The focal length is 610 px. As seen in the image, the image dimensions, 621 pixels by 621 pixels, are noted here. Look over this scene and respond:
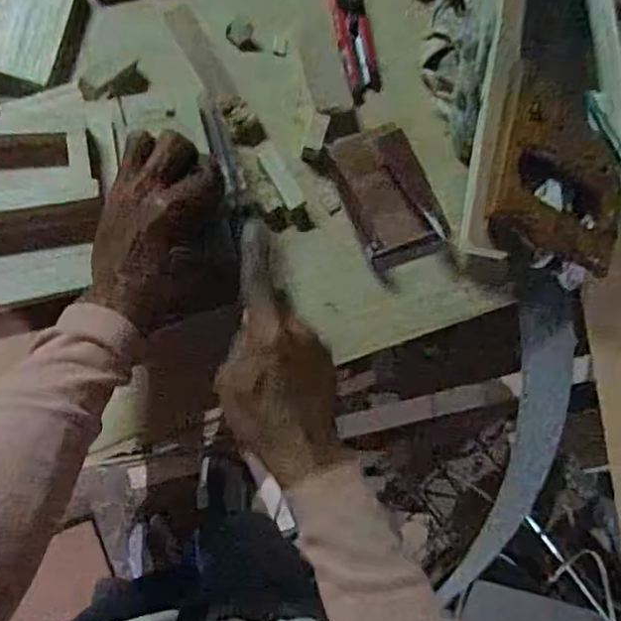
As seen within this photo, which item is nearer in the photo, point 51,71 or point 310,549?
point 310,549

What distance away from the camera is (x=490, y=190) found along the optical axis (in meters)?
0.505

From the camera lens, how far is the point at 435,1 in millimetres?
578

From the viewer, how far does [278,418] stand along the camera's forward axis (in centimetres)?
36.9

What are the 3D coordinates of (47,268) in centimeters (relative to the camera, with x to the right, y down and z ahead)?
(-18.5, -2.9, 41.7)

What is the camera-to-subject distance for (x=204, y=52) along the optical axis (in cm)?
52.4

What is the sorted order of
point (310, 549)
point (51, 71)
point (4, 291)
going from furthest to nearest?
point (51, 71), point (4, 291), point (310, 549)

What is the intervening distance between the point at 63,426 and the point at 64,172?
19.2 centimetres

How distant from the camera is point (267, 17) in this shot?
21.29 inches

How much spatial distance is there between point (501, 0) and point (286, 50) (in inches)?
7.54

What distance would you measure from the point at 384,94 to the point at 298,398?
306mm

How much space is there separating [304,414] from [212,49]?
329 mm

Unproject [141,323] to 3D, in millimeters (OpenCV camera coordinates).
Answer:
(-111, 9, 394)

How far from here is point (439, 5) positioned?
1.892 ft

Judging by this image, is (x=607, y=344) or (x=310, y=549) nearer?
(x=310, y=549)

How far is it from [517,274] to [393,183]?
0.417ft

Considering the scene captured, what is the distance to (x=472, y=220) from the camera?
514mm

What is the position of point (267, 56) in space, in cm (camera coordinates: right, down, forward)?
(-3.8, -21.3, 53.5)

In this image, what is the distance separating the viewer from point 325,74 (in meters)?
0.536

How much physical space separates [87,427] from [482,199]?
346 millimetres

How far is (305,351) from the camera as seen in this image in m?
0.387

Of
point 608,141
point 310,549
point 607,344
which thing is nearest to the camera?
point 310,549
